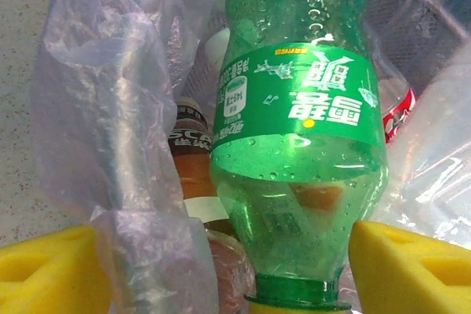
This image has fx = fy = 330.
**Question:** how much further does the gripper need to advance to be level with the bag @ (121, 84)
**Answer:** 0.012 m

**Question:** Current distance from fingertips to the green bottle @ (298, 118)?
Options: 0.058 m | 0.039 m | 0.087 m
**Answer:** 0.039 m

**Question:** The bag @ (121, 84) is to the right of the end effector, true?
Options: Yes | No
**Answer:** No

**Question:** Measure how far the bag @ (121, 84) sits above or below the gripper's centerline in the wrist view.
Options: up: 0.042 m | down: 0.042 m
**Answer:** up: 0.042 m

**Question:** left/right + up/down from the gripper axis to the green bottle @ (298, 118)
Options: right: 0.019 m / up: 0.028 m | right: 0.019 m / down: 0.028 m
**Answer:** right: 0.019 m / up: 0.028 m

